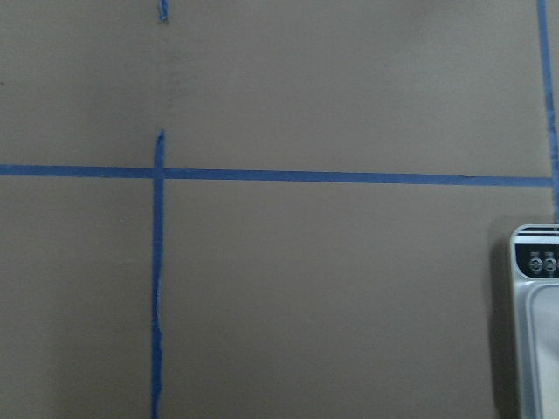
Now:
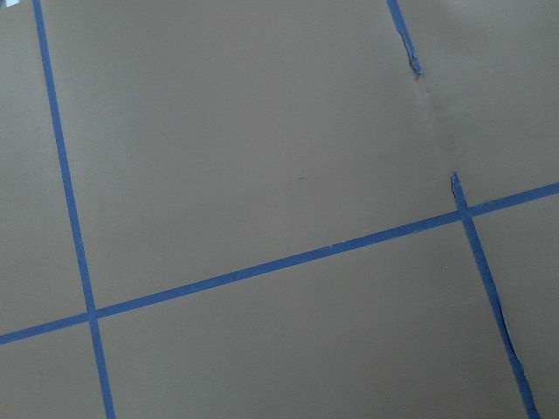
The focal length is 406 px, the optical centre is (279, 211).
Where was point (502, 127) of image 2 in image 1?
[223, 100]
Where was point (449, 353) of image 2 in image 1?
[94, 306]
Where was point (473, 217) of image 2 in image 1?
[165, 179]
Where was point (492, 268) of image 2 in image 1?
[165, 233]
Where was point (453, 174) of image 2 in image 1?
[161, 131]
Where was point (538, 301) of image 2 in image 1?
[197, 276]
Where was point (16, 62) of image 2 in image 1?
out of view
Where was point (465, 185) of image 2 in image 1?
[168, 145]
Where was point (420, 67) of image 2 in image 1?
[166, 13]
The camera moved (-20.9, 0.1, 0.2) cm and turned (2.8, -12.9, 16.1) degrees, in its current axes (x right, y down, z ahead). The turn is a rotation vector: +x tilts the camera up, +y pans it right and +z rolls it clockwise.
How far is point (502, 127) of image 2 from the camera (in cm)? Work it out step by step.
Same point in image 1: (223, 100)
Lens distortion: small
Corrected for the turn = (223, 100) rotated by (-2.8, 12.9, -16.1) degrees = (289, 129)
Parallax in x = 289 − 502 = -213 px
Pixels from centre = 289 − 279 = 10 px
Depth = (focal length × move right − pixels from centre × move ahead) ÷ parallax = (406 × (-20.9) − 10 × 0.2) ÷ (-213) = (-8485.4 − 2) ÷ (-213) = -8487.4 ÷ (-213) = 39.8 cm
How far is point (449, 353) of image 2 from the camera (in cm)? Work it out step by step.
Same point in image 1: (94, 306)
Lens distortion: small
Corrected for the turn = (94, 306) rotated by (-2.8, 12.9, -16.1) degrees = (226, 353)
Parallax in x = 226 − 449 = -223 px
Pixels from centre = 226 − 279 = -53 px
Depth = (focal length × move right − pixels from centre × move ahead) ÷ parallax = (406 × (-20.9) − (-53) × 0.2) ÷ (-223) = (-8485.4 − (-10.6)) ÷ (-223) = -8474.8 ÷ (-223) = 38.0 cm
